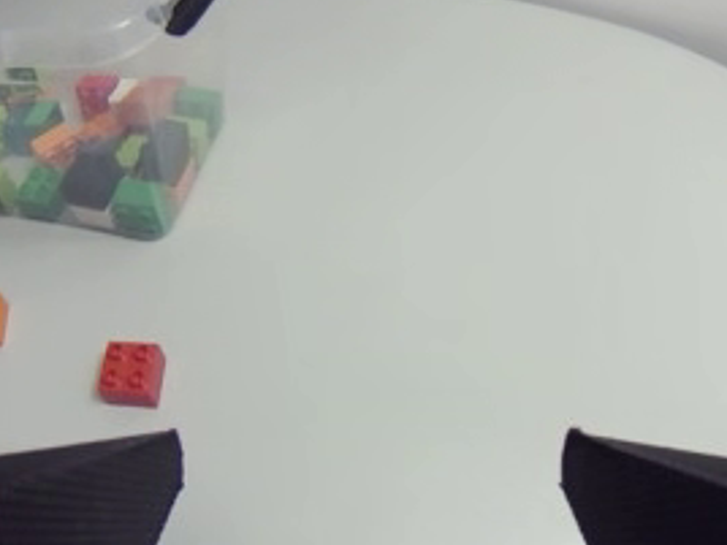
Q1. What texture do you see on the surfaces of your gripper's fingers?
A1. Fine parallel ridges

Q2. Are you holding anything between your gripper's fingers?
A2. No, nothing is gripped

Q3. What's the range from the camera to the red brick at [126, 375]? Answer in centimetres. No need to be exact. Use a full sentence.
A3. The camera is separated from the red brick at [126, 375] by 32 cm.

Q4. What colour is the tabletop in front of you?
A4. The tabletop is a pale greyish white.

